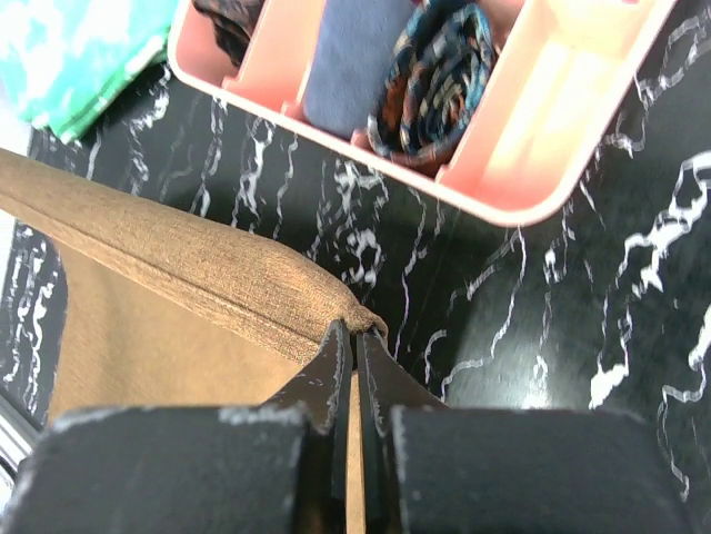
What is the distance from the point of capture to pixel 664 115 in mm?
253

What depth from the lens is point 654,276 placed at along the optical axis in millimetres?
256

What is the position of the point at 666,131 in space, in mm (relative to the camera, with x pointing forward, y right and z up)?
(253, 180, 82)

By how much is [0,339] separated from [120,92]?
0.409 meters

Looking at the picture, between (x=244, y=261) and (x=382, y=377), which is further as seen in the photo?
(x=244, y=261)

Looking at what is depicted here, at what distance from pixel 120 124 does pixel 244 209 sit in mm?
215

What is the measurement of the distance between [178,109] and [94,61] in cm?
12.0

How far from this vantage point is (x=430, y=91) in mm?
258

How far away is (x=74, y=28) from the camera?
482 mm

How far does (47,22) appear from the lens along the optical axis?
0.507 meters

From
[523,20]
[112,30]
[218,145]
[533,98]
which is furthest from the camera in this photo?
[112,30]

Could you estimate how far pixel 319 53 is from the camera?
0.886 feet

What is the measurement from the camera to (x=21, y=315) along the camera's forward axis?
0.591 metres

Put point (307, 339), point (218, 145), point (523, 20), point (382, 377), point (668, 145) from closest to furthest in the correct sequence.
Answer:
point (382, 377) → point (307, 339) → point (523, 20) → point (668, 145) → point (218, 145)

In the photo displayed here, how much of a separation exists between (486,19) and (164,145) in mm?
350

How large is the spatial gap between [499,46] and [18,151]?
0.651m

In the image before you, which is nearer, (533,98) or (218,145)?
(533,98)

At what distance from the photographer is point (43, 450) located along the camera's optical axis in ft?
0.104

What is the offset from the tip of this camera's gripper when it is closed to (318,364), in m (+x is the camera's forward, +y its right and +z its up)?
(-0.049, -0.008, -0.002)

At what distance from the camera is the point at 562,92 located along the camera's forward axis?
276mm

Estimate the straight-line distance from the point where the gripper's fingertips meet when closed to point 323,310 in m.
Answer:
0.012

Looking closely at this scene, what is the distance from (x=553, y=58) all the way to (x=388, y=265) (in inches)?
6.99

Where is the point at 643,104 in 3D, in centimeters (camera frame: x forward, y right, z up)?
(25.7, 17.0, 10.0)

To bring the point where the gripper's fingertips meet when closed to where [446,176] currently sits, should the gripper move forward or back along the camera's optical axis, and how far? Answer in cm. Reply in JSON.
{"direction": "forward", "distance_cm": 9.0}

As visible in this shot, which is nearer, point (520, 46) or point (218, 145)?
point (520, 46)

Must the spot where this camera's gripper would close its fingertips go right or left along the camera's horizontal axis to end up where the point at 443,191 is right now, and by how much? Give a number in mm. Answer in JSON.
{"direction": "right", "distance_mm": 46}

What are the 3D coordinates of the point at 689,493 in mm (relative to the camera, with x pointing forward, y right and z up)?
(29, 22, -15)
